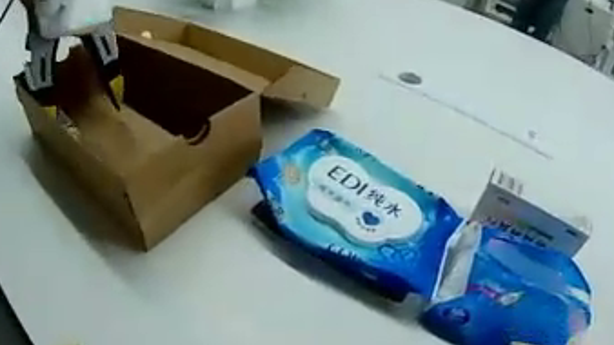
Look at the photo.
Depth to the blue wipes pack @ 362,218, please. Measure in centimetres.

The blue wipes pack @ 362,218 sits about 31.2 centimeters away.

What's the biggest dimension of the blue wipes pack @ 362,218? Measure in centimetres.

17.2 centimeters end to end.

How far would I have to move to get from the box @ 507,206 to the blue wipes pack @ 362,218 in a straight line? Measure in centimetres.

They're about 14.1 centimeters apart.

